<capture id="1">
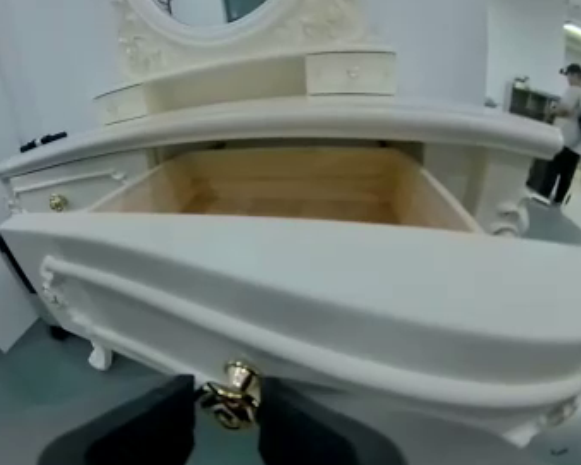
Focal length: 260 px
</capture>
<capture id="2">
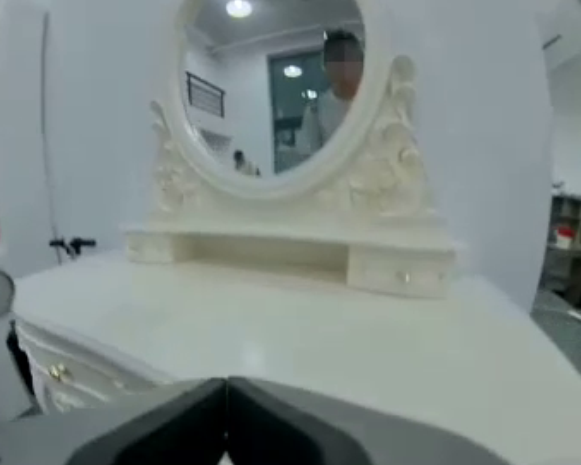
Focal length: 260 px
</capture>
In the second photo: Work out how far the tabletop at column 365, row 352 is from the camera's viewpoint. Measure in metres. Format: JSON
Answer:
{"answer_m": 0.268}
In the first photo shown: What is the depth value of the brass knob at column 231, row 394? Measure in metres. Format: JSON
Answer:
{"answer_m": 0.093}
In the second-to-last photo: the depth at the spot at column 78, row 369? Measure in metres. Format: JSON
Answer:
{"answer_m": 0.649}
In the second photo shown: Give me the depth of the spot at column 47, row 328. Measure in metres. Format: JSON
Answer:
{"answer_m": 0.253}
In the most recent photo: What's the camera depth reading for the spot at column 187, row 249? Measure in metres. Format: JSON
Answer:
{"answer_m": 0.585}
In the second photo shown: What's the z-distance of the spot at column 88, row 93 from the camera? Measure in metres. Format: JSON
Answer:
{"answer_m": 0.653}
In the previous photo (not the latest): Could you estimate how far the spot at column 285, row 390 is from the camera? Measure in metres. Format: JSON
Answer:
{"answer_m": 0.085}
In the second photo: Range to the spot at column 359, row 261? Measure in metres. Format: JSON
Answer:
{"answer_m": 0.429}
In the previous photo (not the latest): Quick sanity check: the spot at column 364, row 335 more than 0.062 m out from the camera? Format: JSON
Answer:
{"answer": true}
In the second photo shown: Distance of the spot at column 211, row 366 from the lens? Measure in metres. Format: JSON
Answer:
{"answer_m": 0.227}
